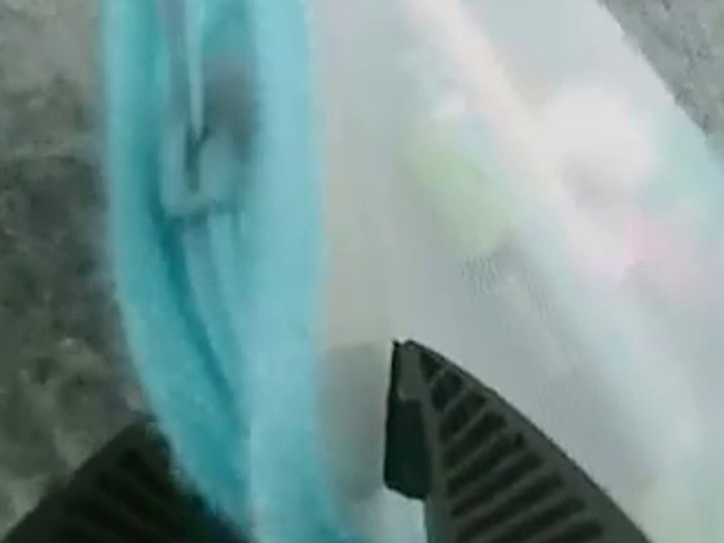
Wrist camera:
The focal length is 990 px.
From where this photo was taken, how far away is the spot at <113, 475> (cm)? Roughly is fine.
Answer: 10
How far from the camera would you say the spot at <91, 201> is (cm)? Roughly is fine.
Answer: 21
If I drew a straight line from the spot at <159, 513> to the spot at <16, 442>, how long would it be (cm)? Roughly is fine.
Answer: 10
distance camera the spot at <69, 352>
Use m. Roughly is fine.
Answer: 0.20
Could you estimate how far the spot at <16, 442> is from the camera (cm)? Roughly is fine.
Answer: 19
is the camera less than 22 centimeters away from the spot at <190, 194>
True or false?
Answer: True.
